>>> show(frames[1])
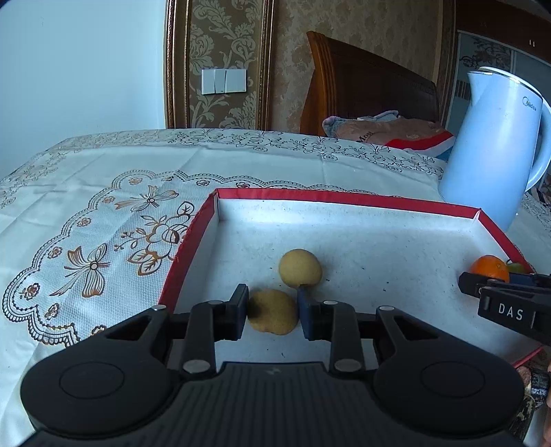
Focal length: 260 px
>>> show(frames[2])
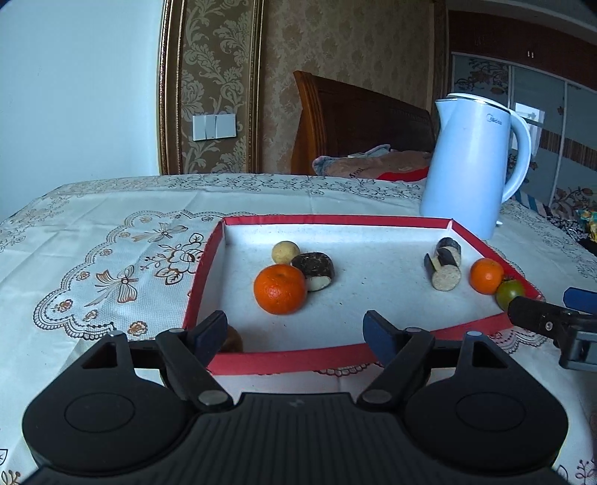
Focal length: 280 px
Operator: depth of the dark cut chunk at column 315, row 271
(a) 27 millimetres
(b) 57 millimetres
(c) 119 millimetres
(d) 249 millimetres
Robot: (d)
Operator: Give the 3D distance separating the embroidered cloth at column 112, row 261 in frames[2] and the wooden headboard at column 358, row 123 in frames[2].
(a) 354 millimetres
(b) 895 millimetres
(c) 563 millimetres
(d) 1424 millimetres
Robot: (d)
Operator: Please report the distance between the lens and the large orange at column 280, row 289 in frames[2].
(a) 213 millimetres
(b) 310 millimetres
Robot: (a)
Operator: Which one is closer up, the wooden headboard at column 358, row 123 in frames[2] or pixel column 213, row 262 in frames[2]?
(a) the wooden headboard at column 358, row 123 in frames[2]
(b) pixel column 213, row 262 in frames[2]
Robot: (b)
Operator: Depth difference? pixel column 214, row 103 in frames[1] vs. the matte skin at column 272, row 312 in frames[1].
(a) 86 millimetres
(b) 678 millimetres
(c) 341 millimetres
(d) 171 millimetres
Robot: (b)
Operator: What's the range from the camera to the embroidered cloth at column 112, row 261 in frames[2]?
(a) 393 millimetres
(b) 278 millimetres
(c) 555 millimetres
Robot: (b)
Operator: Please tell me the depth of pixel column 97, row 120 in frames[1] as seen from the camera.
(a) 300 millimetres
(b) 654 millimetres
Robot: (b)
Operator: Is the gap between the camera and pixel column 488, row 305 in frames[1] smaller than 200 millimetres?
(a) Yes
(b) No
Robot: (a)
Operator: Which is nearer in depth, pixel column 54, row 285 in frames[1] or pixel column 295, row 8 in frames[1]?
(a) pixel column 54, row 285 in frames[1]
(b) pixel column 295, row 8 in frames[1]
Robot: (a)
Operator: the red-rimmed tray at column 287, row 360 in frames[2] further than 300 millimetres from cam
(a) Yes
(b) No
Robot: (b)
